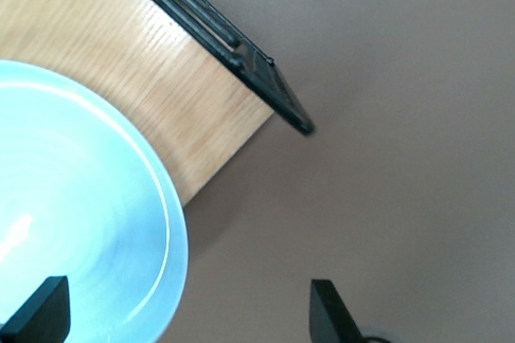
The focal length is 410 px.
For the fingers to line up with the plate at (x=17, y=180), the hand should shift 9.9 cm left.
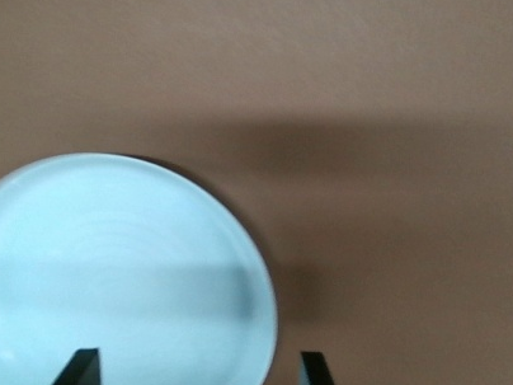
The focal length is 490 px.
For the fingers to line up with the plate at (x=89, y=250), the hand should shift 7.2 cm left.
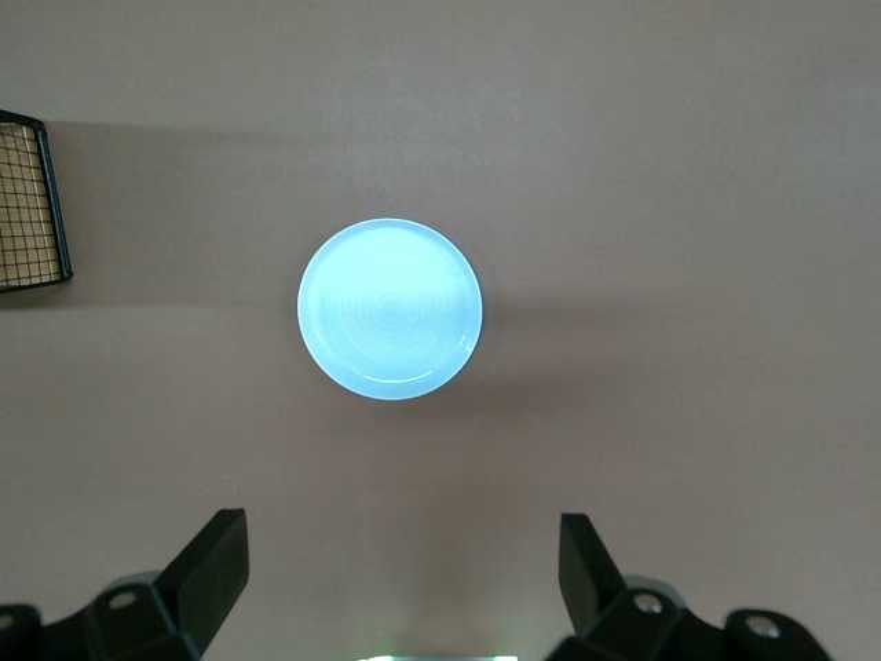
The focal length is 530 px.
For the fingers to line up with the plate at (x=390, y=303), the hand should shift 4.1 cm left.
